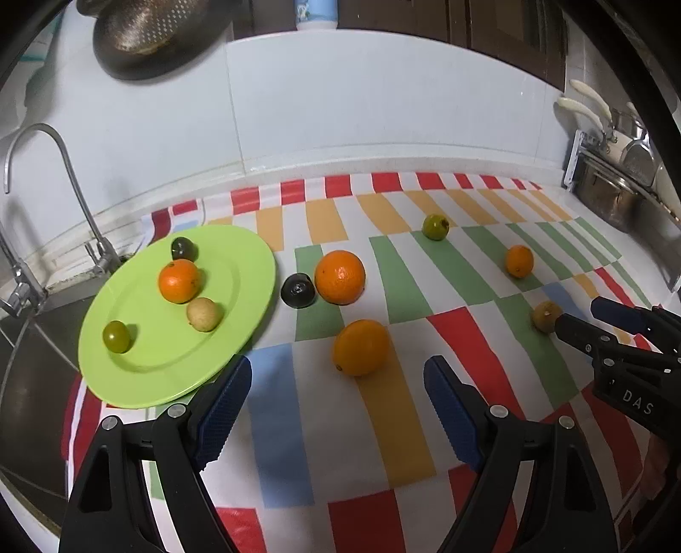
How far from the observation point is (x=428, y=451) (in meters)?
0.121

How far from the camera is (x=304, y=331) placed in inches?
7.41

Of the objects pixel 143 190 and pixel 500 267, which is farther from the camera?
pixel 143 190

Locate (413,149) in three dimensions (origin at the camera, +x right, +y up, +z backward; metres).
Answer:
(0.122, 0.223, -0.363)

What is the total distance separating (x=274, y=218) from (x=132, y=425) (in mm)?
289

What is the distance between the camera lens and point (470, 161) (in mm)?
377

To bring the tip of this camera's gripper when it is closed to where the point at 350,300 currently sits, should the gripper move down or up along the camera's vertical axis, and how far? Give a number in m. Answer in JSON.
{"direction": "up", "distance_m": 0.026}

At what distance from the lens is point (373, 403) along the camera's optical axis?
14.6 cm

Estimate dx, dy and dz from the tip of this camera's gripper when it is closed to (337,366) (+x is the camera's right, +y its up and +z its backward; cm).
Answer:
(0.0, -1.1, -2.0)

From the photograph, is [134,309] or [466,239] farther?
[466,239]

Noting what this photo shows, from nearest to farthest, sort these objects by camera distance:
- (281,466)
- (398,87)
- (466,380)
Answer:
(281,466) → (466,380) → (398,87)

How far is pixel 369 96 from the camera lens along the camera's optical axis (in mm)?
297

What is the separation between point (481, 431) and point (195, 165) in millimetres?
418

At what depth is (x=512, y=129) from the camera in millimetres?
351

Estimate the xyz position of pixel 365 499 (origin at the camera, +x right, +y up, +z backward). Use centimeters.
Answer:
(1.5, -11.1, -10.4)

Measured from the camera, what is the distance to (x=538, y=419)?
120mm

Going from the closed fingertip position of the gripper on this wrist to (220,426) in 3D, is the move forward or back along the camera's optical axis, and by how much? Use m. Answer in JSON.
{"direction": "back", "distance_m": 0.054}

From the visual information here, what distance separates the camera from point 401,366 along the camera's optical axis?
16.3cm

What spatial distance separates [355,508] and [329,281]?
0.148m

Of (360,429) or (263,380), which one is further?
(263,380)

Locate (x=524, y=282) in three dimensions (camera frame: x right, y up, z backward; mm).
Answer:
(187, 7, -213)

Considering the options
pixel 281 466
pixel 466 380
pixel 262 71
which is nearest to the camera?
pixel 281 466

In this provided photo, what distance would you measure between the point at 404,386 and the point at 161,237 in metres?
0.369

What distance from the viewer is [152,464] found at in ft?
0.357

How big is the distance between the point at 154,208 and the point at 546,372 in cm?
50.6

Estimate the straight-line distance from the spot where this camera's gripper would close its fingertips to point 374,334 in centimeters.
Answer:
3.3

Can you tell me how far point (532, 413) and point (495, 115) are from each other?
0.475 metres
